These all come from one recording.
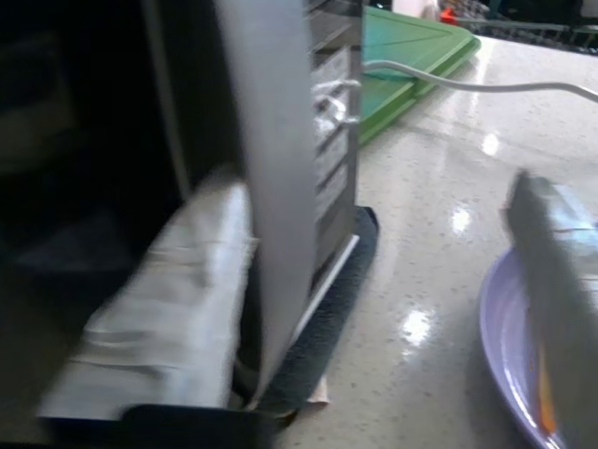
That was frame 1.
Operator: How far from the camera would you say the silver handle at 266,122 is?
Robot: 0.104 m
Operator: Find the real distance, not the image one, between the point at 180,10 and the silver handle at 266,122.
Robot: 0.027 m
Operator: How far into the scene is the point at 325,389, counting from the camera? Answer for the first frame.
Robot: 0.256 m
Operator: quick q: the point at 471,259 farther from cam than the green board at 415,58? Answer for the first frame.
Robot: No
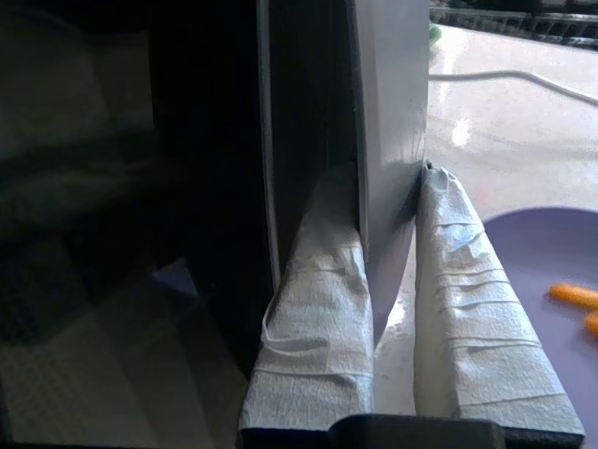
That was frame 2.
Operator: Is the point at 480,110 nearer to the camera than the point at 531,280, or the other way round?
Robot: The point at 531,280
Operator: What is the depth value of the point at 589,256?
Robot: 0.323 m
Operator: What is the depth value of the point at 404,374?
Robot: 0.279 m
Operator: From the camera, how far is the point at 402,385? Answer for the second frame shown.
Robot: 0.275 m
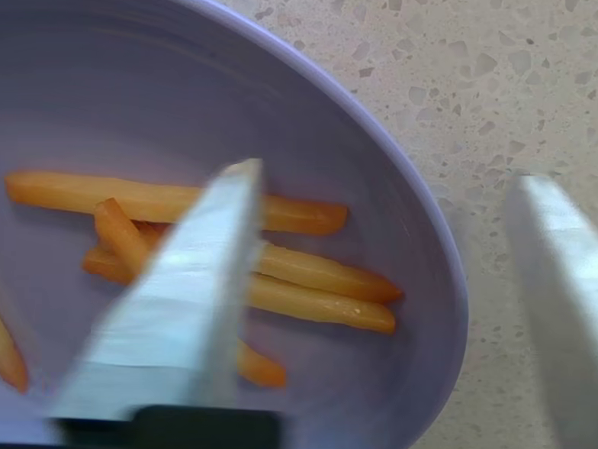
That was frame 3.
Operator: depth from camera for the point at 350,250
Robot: 0.147 m
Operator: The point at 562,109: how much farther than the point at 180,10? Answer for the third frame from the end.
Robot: 0.376 m
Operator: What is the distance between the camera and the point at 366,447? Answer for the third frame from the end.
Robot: 0.246 m
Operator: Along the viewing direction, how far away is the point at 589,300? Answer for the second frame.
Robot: 0.298 m
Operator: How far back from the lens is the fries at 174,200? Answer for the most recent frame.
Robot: 0.138 m
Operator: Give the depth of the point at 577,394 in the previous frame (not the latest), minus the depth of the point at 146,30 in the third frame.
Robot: 0.144 m
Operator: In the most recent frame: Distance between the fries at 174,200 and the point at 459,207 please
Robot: 0.081 m
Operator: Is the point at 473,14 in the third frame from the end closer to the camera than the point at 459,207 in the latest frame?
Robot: No
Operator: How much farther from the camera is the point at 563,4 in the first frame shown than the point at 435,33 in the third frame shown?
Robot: 0.858 m
